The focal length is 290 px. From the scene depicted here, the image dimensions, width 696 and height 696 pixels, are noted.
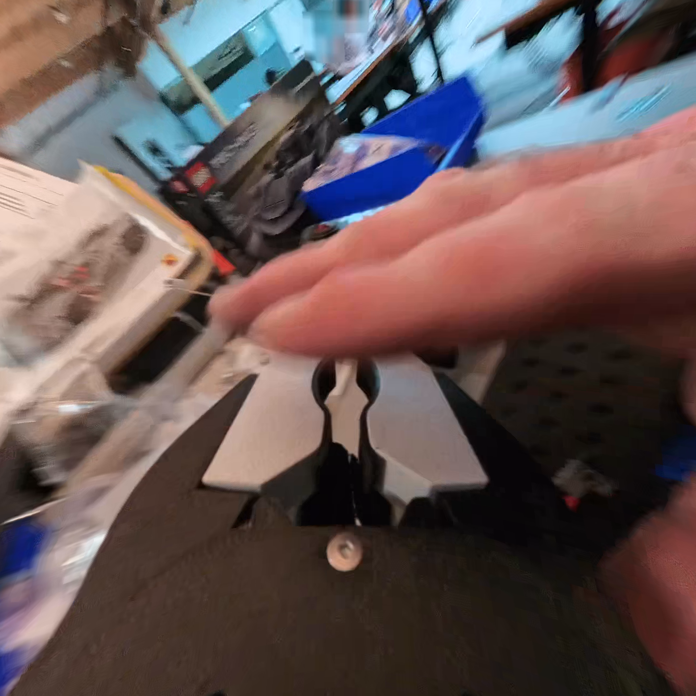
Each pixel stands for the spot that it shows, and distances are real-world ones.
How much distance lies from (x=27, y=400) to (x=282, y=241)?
1.557 feet

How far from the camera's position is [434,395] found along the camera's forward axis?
0.09 m

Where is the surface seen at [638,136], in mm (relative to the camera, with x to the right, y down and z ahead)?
(76, -55, 76)

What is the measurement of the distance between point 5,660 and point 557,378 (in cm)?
60.8

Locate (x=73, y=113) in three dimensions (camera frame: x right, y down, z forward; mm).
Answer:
(-4144, -3532, 4401)

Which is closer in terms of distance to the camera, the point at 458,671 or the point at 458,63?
the point at 458,671

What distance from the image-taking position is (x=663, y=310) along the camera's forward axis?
0.186 feet

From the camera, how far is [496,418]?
21.4 cm

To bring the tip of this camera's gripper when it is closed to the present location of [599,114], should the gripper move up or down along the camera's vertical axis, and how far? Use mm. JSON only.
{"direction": "up", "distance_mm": 301}

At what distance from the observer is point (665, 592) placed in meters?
0.08

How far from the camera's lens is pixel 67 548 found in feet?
1.15

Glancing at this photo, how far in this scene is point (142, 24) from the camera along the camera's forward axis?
4517mm

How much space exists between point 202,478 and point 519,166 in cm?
10.8

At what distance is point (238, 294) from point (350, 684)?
3.45 inches

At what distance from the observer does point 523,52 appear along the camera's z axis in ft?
7.91

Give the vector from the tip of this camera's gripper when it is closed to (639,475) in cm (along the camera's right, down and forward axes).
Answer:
(16.2, 8.6, 1.0)

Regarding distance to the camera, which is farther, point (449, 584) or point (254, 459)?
point (254, 459)

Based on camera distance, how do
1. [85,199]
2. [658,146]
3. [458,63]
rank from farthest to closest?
[458,63], [85,199], [658,146]

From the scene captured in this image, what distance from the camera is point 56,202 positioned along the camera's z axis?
396 mm

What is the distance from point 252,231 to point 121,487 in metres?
0.48

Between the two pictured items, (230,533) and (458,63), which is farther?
(458,63)

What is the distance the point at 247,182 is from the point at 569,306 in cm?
63.5

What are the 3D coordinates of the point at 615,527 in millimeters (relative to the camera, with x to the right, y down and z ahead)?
(141, 95, 154)

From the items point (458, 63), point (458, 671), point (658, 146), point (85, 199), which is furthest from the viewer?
point (458, 63)

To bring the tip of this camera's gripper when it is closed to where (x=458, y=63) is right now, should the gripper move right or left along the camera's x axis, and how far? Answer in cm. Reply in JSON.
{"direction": "right", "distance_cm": 127.6}

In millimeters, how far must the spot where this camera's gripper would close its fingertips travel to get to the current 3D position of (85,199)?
467

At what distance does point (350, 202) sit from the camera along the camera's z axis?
553mm
